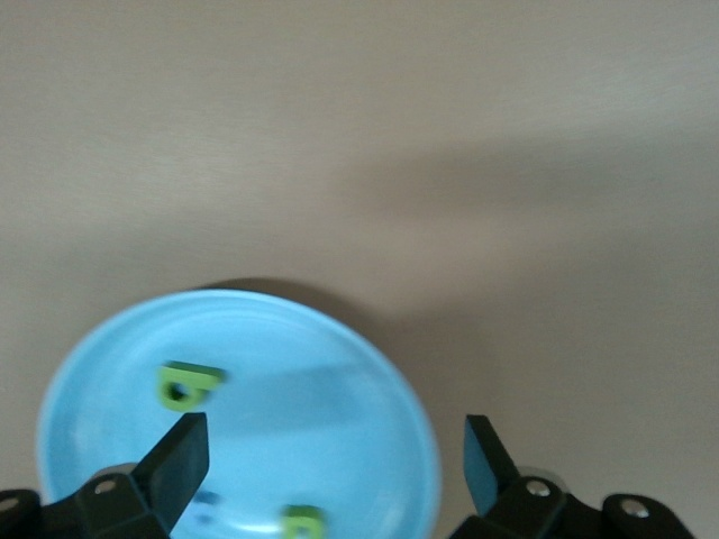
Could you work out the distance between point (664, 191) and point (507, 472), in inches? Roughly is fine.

7

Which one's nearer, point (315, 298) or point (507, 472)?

point (507, 472)

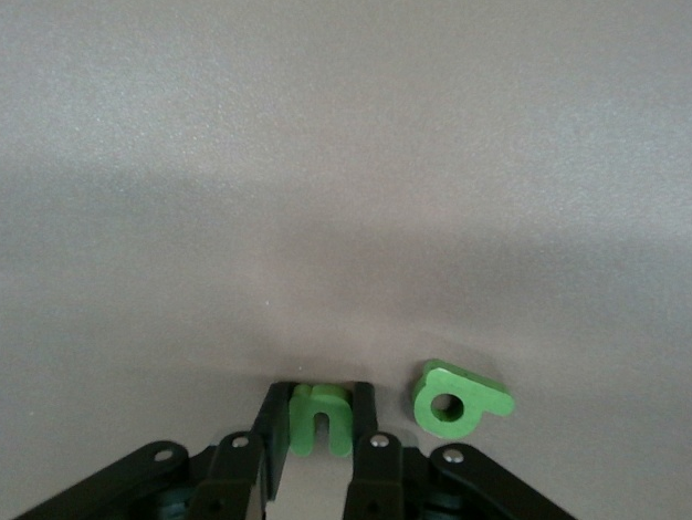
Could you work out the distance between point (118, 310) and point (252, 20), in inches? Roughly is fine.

4

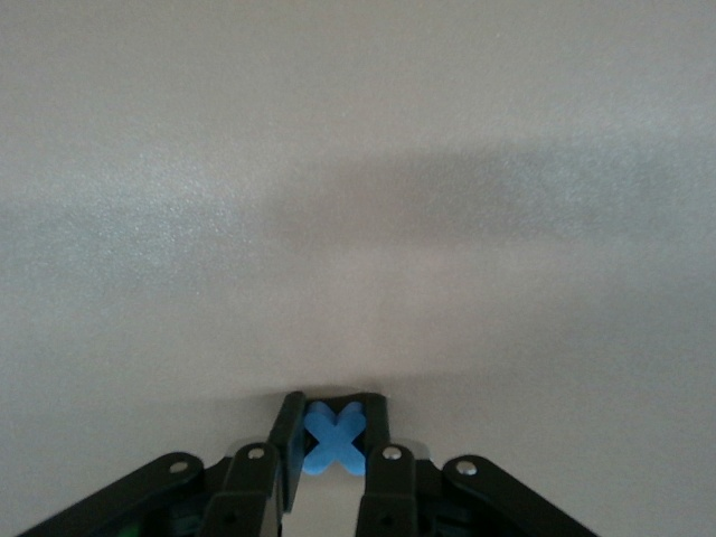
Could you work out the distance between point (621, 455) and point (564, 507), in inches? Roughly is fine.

1

